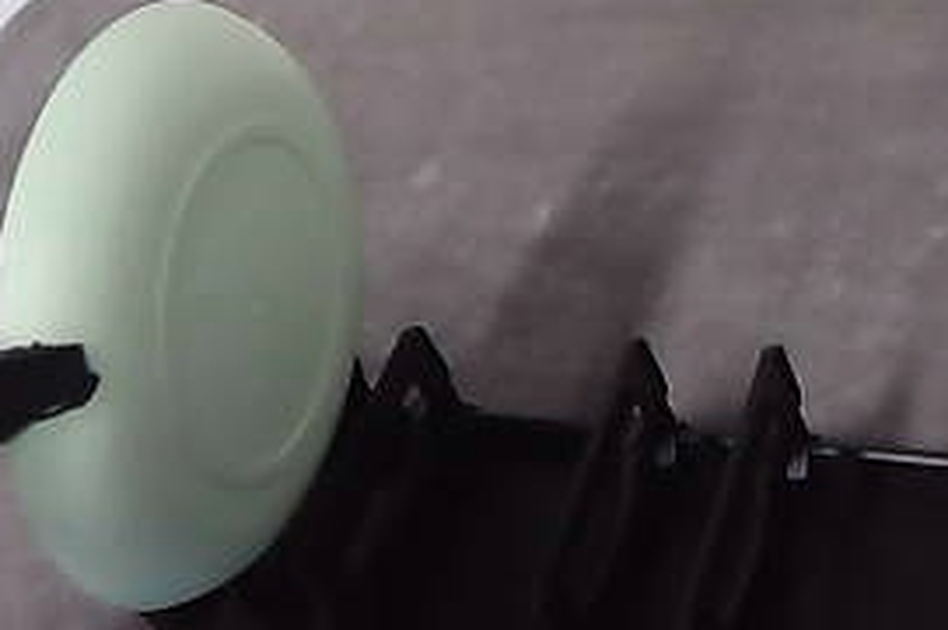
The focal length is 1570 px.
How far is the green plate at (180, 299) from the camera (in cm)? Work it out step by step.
Real span ≈ 19.1 cm
Edge pixels: (176, 1), (176, 607)
Span in the image = 607 - 1 = 606 px
Distance from the camera = focal length × real span / span in the image = 1570 × 19.1 / 606 = 49.5 cm
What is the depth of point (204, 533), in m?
0.496
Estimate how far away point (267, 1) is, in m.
0.986
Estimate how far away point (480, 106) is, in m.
0.812
